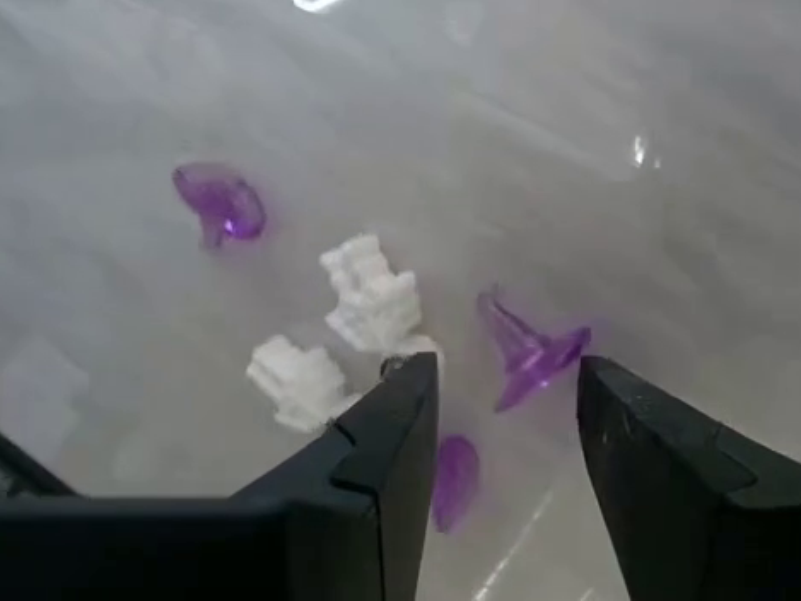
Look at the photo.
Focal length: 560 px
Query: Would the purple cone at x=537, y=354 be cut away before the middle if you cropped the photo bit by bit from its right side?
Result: yes
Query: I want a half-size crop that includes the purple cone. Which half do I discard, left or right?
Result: left
